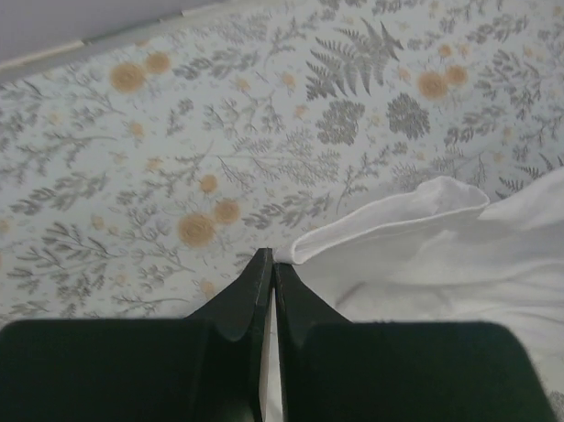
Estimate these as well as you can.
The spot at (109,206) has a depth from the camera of 39.6 cm.
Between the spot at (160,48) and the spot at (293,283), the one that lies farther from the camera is the spot at (160,48).
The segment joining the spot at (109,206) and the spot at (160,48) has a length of 20.3 cm.
